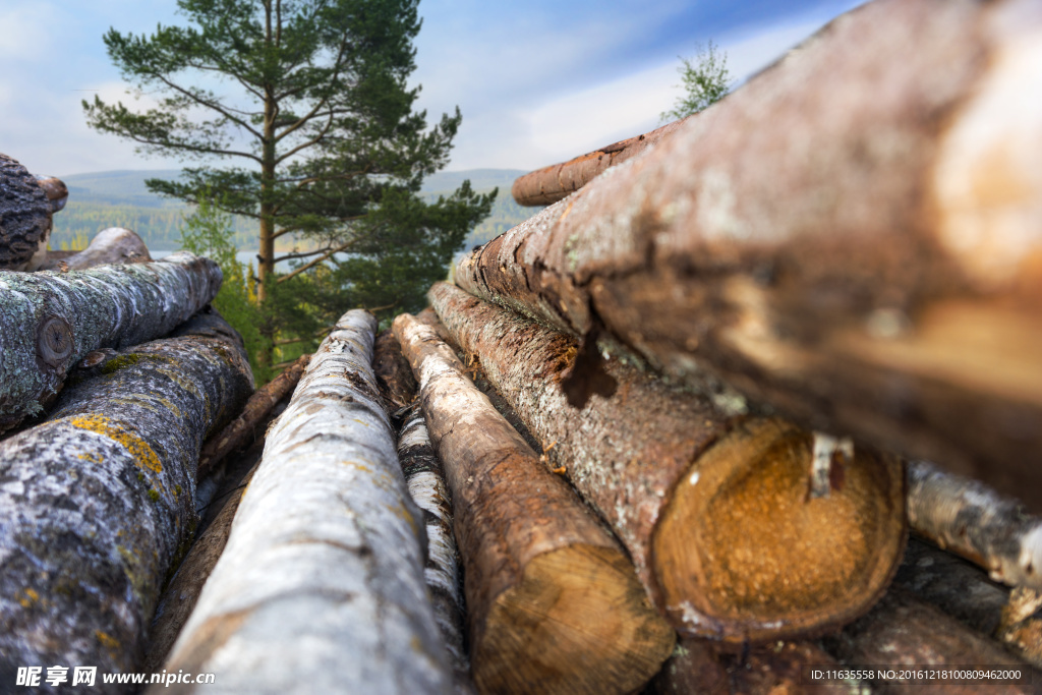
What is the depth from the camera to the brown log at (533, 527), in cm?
42.3
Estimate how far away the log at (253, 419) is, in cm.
114.4
